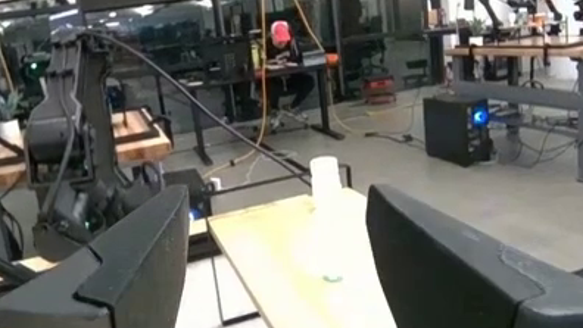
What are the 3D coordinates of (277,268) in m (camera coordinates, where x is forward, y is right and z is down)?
(0.464, -0.015, 0.098)

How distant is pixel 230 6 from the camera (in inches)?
177.42

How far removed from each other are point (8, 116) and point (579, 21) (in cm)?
346.0

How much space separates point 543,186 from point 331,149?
1.757m

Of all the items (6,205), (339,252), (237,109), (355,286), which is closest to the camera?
(355,286)

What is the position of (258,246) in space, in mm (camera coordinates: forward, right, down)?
(513, -36, 86)

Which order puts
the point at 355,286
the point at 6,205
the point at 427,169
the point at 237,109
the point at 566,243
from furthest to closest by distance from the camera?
the point at 237,109, the point at 427,169, the point at 566,243, the point at 6,205, the point at 355,286

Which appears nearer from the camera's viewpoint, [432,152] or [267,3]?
[432,152]

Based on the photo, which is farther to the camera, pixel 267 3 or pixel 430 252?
pixel 267 3

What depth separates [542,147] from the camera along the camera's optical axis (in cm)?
375.1

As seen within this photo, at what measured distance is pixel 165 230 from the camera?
8.1cm

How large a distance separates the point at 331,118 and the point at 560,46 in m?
2.413

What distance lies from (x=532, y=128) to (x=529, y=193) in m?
0.863

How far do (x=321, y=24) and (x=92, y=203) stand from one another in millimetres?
4550

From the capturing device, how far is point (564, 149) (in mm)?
3675

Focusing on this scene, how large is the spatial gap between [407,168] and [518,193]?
836 mm

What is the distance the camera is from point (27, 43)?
4.087 metres

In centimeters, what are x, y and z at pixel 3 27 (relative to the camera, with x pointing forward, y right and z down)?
(401.1, -259.7, -123.0)

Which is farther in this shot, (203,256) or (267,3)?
(267,3)

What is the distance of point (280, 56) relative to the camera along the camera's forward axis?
438.1cm

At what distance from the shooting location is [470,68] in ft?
12.254

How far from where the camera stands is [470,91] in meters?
3.669

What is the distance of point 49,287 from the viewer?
0.060 m
